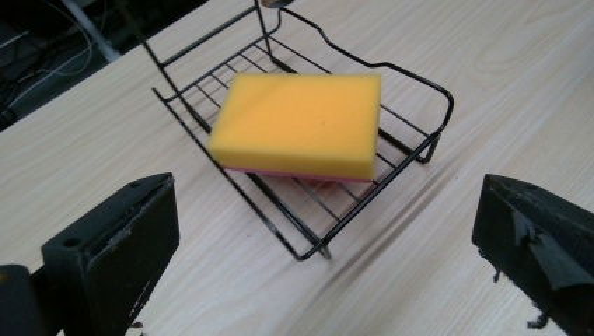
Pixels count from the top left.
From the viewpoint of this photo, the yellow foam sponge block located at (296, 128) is 20 centimetres away.
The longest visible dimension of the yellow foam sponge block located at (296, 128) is 11 centimetres.
